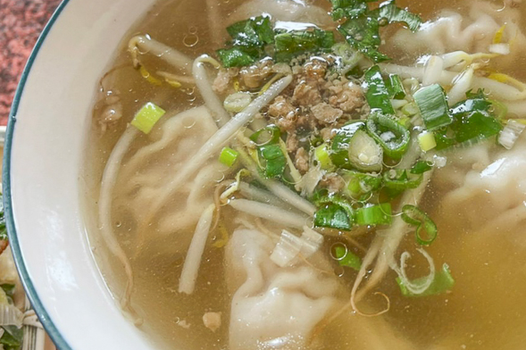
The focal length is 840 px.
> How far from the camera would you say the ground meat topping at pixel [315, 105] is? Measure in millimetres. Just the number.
211
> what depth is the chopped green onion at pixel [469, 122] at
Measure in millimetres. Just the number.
208
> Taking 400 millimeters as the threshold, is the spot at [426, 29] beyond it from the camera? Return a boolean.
false
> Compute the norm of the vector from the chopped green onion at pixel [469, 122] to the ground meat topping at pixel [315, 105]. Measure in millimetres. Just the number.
39
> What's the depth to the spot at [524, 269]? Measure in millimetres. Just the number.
202
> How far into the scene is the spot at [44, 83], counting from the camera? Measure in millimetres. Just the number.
198
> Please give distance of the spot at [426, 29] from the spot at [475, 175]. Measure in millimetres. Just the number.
43
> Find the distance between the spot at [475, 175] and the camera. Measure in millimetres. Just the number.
209
